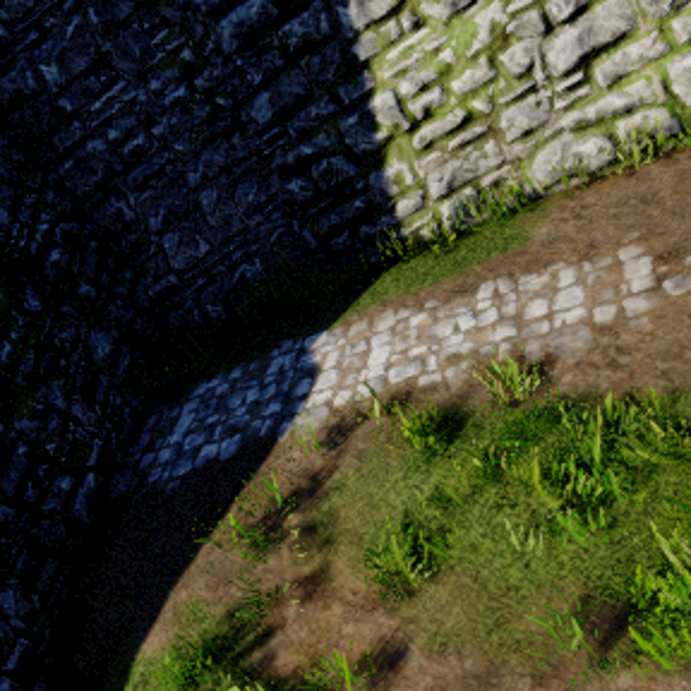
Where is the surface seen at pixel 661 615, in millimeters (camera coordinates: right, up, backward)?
(2105, -1833, -5160)

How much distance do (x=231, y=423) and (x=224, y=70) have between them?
15.1 ft

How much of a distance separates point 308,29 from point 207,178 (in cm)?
233

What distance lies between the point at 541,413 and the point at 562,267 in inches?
88.0

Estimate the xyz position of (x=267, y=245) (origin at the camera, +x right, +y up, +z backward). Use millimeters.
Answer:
(-1156, 1379, -11111)

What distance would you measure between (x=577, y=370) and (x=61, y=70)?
7.77m

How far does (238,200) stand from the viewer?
1085 centimetres

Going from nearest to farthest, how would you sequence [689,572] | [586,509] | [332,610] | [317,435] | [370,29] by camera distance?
1. [689,572]
2. [586,509]
3. [332,610]
4. [317,435]
5. [370,29]

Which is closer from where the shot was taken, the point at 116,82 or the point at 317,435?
the point at 317,435

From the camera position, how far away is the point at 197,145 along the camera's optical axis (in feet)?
34.9

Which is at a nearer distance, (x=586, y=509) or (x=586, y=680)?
(x=586, y=680)

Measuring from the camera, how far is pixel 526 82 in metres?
9.65

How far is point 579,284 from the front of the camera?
803 centimetres

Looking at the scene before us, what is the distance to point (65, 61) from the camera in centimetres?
1035

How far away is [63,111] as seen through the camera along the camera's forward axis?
10.5 meters

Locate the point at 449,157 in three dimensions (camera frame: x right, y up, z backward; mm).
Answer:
(1279, 2337, -10122)

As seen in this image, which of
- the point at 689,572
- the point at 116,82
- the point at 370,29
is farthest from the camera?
the point at 116,82

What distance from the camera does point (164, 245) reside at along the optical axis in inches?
431

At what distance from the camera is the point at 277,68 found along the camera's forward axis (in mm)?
10079

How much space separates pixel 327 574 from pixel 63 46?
780 centimetres

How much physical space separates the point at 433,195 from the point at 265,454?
13.7ft

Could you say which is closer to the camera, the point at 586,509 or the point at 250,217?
the point at 586,509

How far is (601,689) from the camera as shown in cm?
492
